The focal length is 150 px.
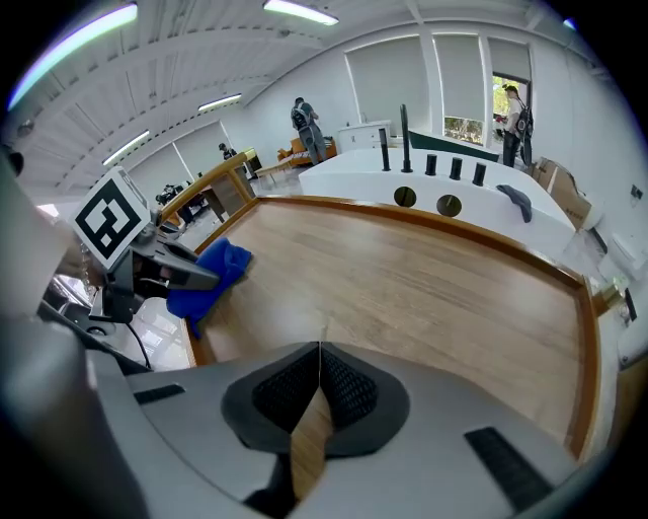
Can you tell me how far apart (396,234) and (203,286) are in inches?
9.77

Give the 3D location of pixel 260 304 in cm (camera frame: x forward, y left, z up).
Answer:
(16.5, 6.8, -4.2)

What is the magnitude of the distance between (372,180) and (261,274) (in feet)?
2.375

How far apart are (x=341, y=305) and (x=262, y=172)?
377.7cm

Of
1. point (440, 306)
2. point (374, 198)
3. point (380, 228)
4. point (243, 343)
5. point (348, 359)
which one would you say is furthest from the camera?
point (374, 198)

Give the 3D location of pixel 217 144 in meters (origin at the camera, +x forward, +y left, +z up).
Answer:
(3.438, 3.178, 3.789)

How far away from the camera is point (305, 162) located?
3423 millimetres

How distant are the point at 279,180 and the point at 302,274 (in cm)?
393.9

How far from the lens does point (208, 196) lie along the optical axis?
186.2cm

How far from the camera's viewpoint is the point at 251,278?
0.199m

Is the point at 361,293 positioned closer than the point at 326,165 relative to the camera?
Yes

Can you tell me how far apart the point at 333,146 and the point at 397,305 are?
14.058ft

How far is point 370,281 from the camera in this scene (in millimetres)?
141

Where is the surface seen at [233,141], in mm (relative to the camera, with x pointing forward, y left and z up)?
(3945, 2968, 4298)

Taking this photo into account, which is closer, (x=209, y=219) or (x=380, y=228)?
(x=380, y=228)

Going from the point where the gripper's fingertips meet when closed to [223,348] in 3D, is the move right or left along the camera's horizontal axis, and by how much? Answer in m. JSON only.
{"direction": "left", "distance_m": 0.100}

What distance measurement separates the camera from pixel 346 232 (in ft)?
0.637

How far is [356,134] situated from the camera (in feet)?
7.982

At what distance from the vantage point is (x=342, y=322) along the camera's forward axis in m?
0.124

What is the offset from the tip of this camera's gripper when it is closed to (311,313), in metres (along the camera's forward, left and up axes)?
(0.033, 0.002, 0.010)

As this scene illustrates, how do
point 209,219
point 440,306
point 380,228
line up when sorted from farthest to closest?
point 209,219 → point 380,228 → point 440,306

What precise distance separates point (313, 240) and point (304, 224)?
1.92 inches

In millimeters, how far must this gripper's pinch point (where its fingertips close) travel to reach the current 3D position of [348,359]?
36

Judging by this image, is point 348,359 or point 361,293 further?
point 361,293

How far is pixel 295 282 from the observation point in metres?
0.170

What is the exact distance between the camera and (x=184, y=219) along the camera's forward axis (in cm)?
335.3

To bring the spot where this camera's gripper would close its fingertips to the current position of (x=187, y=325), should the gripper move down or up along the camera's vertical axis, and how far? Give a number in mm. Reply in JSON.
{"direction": "down", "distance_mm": 26}
